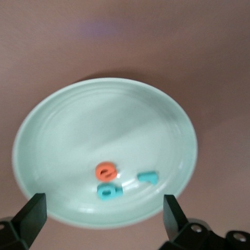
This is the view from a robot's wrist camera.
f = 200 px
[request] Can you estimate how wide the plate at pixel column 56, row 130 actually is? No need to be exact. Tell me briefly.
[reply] About 20 cm.
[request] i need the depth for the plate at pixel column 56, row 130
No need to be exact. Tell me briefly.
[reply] Around 22 cm.
